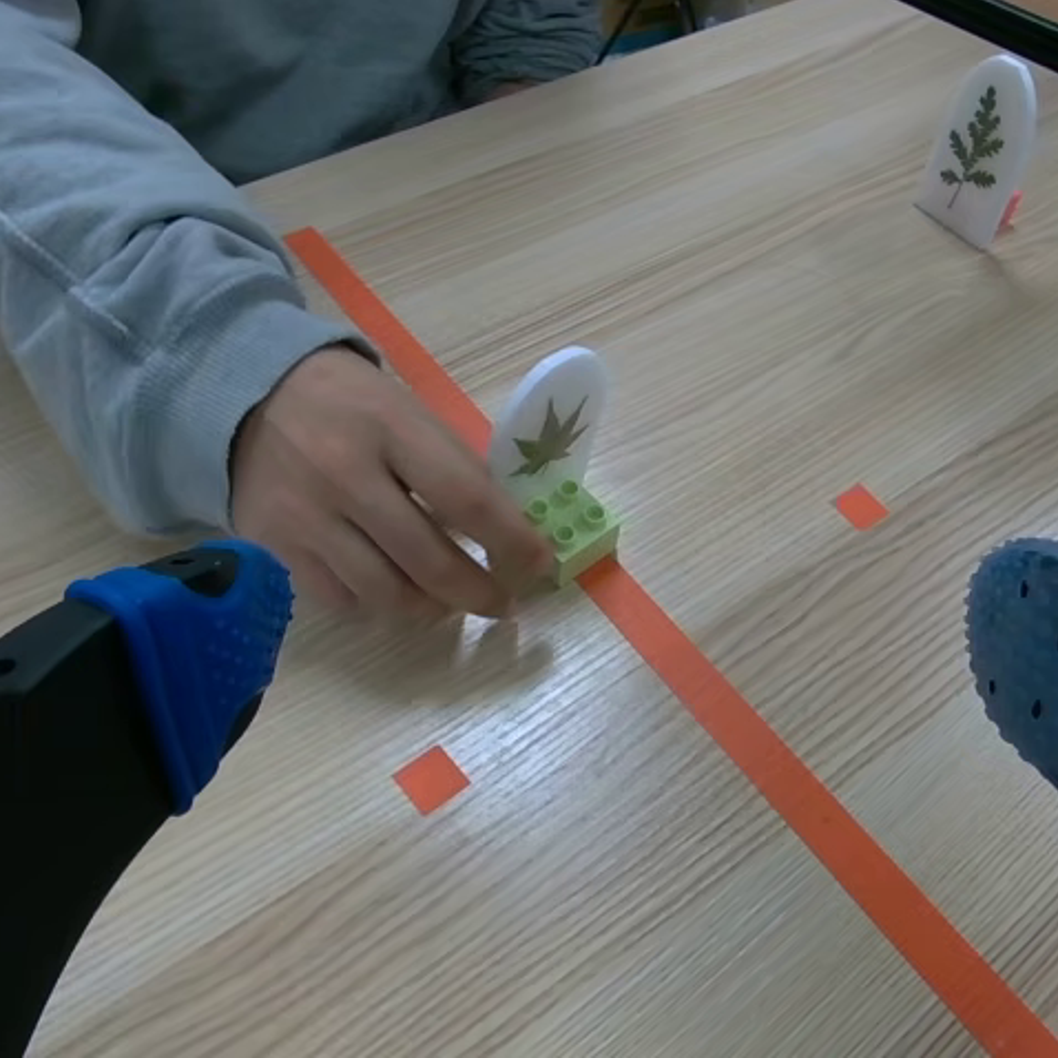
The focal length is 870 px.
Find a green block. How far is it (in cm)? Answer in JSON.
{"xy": [569, 516], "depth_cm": 35.3}
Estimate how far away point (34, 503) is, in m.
0.382
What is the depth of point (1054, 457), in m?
0.404
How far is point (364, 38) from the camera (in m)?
0.579
